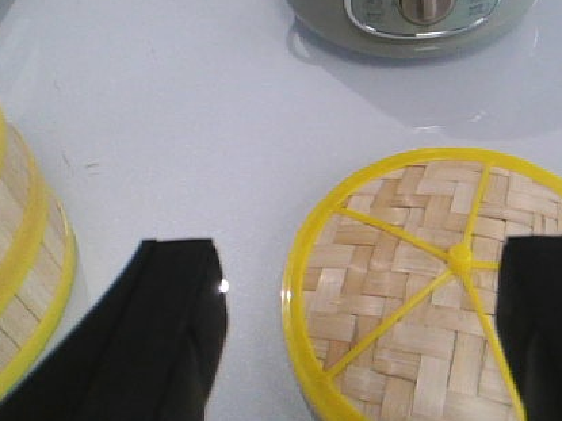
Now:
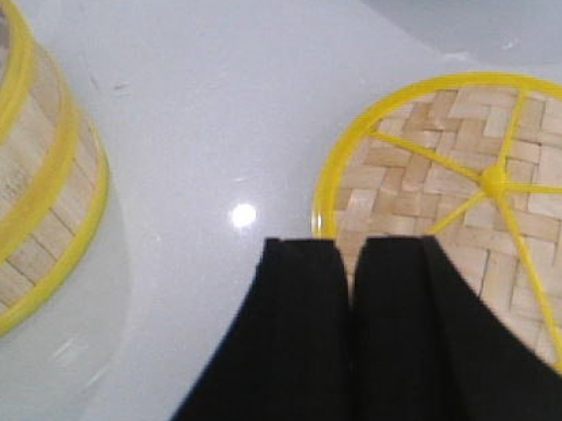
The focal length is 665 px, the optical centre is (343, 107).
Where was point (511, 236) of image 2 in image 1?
[478, 315]
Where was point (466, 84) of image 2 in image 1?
[434, 159]
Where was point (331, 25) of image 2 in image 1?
[302, 99]
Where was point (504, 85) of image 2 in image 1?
[470, 160]
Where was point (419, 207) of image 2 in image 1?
[387, 287]
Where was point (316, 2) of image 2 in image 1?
[288, 76]
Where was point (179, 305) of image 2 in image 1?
hidden
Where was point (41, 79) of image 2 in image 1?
[10, 163]
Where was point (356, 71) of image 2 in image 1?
[327, 145]
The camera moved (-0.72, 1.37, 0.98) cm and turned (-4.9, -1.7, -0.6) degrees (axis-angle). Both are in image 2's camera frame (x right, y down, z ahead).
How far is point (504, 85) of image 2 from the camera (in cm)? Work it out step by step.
Same point in image 1: (470, 160)
Lens distortion: small
Corrected for the turn = (470, 160) rotated by (4.9, 1.7, 0.6) degrees = (490, 105)
Disparity in y = 105 - 85 = 20 px
Pixels from centre = 105 - 107 = -2 px
Depth = (focal length · move down - pixels from centre · move ahead) / disparity = (665 · 1.37 - (-2) · 0.98) / 20 = (911.05 - (-1.96)) / 20 = 913.01 / 20 = 45.7 cm
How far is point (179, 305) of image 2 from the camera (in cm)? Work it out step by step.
Same point in image 1: hidden, so can't triangulate
Depth by eye ≈ 40.5 cm
